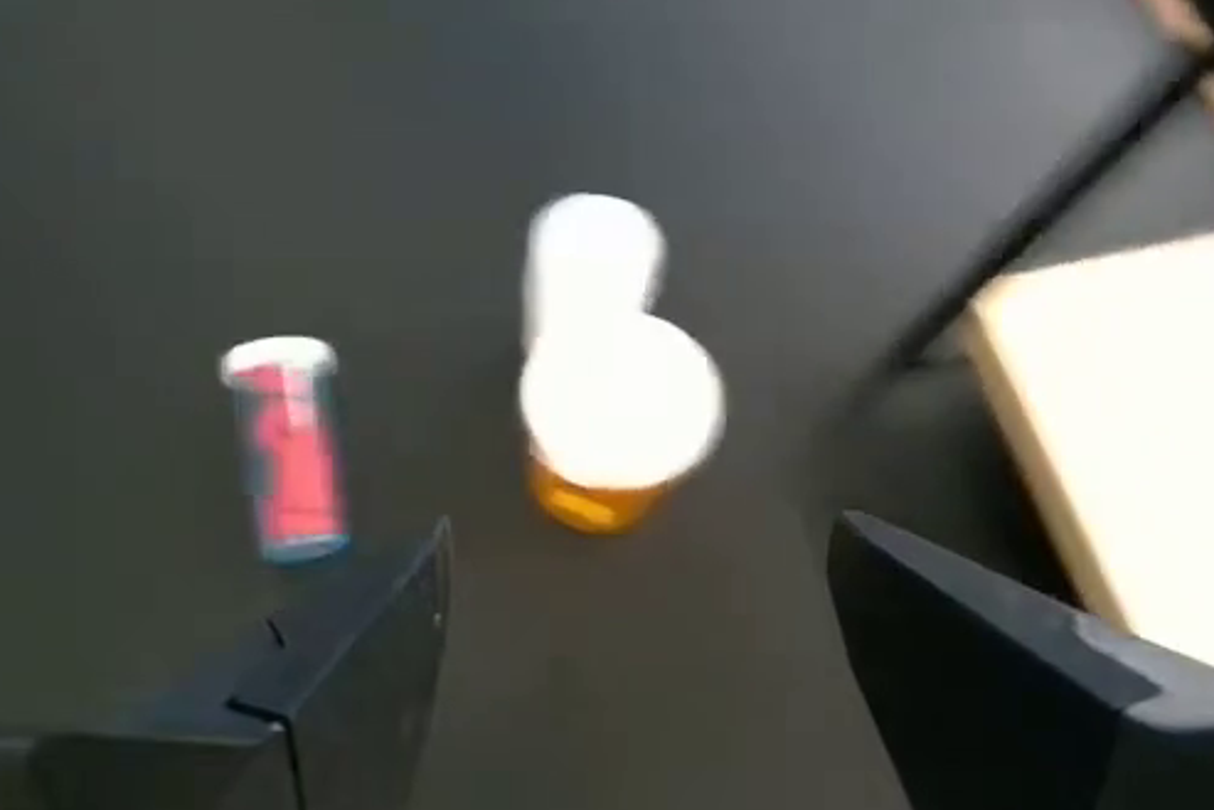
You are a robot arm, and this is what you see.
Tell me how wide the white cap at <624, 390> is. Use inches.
2 inches
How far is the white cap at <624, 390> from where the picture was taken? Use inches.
8 inches
